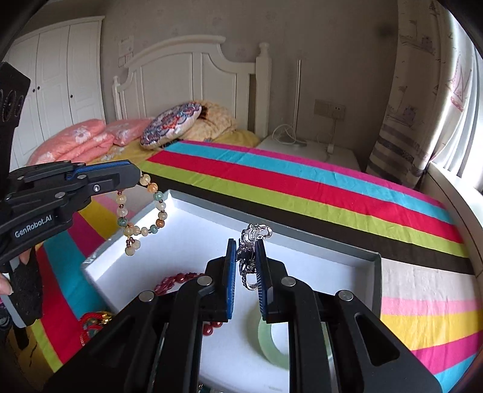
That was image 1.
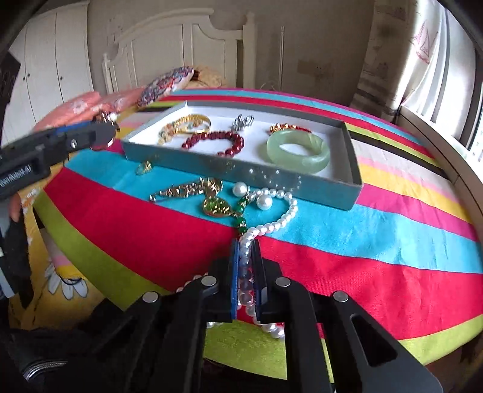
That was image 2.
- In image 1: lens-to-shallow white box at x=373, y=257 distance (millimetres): 165
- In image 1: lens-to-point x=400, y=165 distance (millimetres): 540
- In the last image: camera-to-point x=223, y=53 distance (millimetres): 919
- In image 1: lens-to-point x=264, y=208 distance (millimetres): 281
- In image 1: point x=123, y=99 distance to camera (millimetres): 1329
